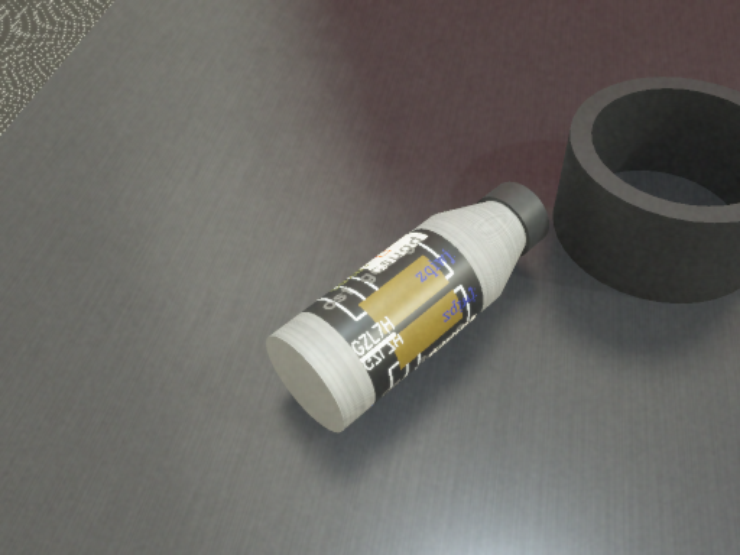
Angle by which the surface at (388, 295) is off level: 12°
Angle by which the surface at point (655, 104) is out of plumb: 0°
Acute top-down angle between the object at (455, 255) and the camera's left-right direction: 44°
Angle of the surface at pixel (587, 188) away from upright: 0°
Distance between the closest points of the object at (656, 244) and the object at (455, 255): 1.3 centimetres
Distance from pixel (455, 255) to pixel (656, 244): 8.1 centimetres
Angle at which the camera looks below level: 49°
